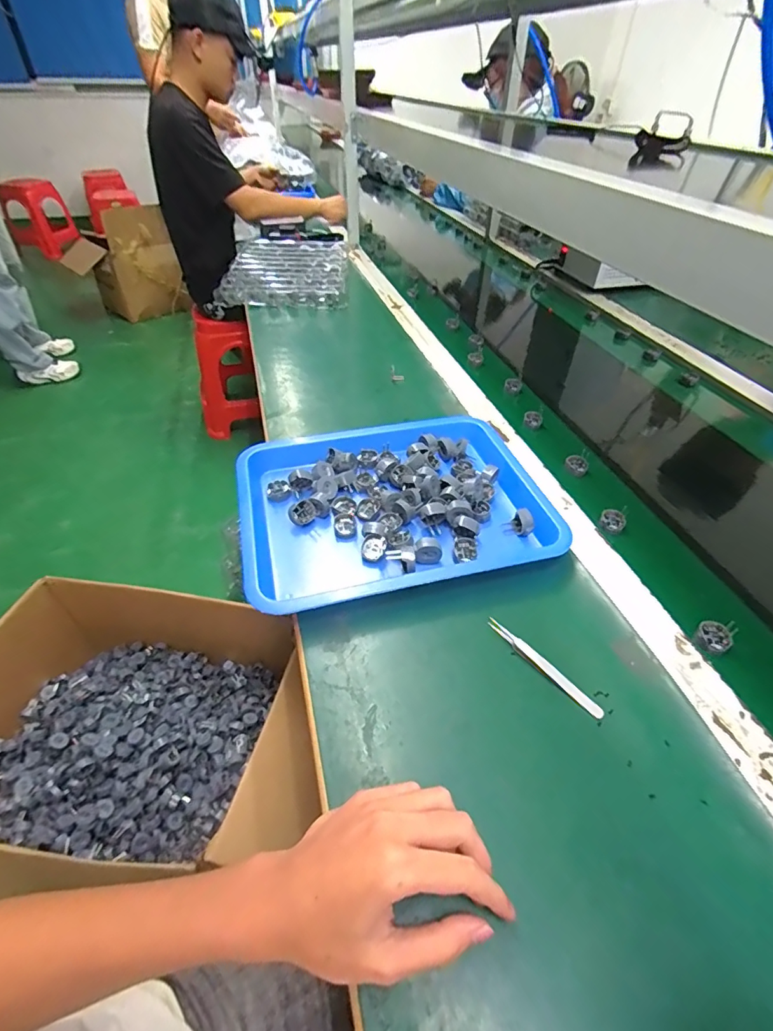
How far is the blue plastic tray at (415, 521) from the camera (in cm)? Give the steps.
Edge pixels: (241, 580), (568, 527)
True size across the line of sight ≈ 37.8 cm
Size in pixels = √((568 − 241)² + (580 − 527)²) = 331 px
Focal length ≈ 470 px
Distance = focal length × true size / size in pixels = 470 × 37.8 / 331 = 53.7 cm
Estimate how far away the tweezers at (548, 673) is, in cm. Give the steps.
Edge pixels: (488, 619), (603, 717)
True size across the line of sight ≈ 12.9 cm
Size in pixels = √((603 − 488)² + (717 − 619)²) = 151 px
Distance = focal length × true size / size in pixels = 470 × 12.9 / 151 = 40.2 cm
